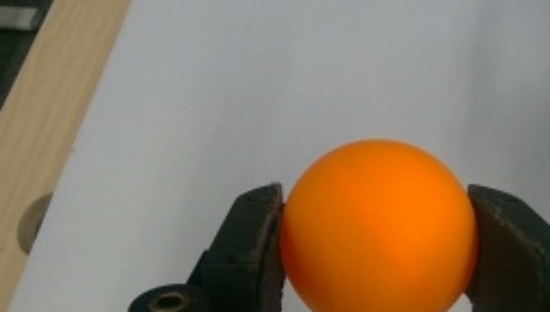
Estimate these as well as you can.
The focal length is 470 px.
Query: Could you estimate how far the round orange ball near x=377, y=237 is from the camera? Answer in m. Answer in a sentence.
Result: From the viewpoint of this photo, the round orange ball near x=377, y=237 is 0.073 m away.
Query: Could you estimate how far the spot at pixel x=150, y=185 is from the camera? Answer in m. Answer in a sentence.
Result: From the viewpoint of this photo, the spot at pixel x=150, y=185 is 0.329 m away.
Query: Could you estimate how far the spot at pixel x=477, y=128 is from the camera? Answer in m. Answer in a sentence.
Result: From the viewpoint of this photo, the spot at pixel x=477, y=128 is 0.288 m away.
